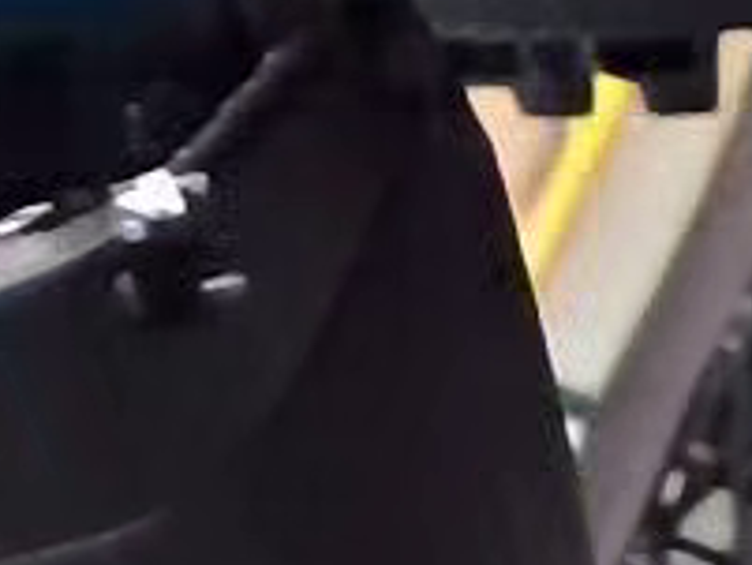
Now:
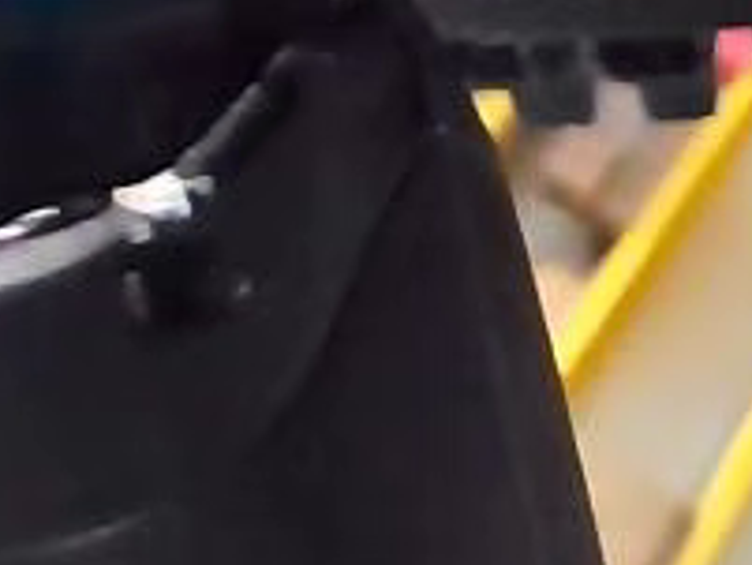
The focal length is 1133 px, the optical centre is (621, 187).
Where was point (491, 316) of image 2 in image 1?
on the gripper
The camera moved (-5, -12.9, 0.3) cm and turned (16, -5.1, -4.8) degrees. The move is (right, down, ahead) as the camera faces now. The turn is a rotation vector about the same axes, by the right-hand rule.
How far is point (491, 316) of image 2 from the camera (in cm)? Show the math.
Match in image 1: it moves with the camera, so can't triangulate
Estimated depth ≈ 6.7 cm
